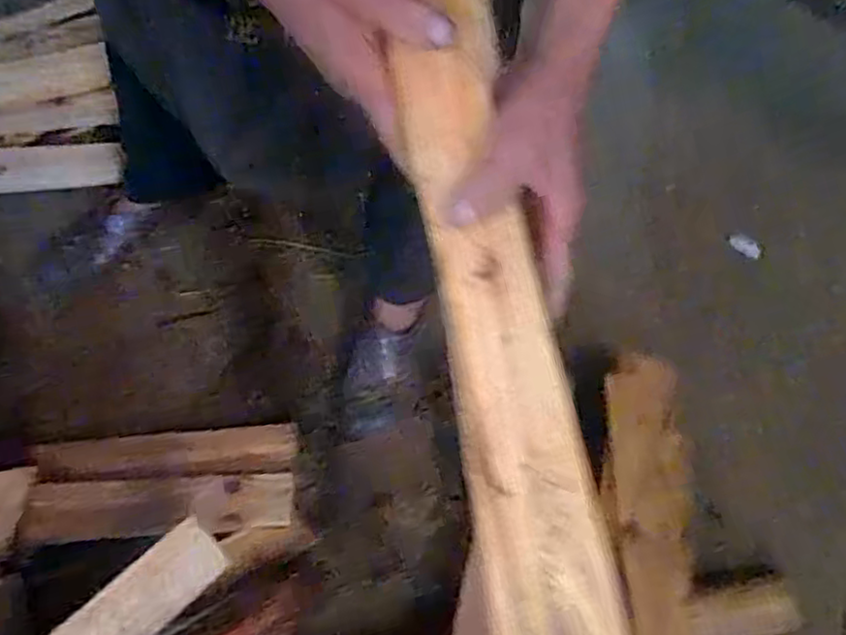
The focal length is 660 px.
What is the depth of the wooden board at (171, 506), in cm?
63.6
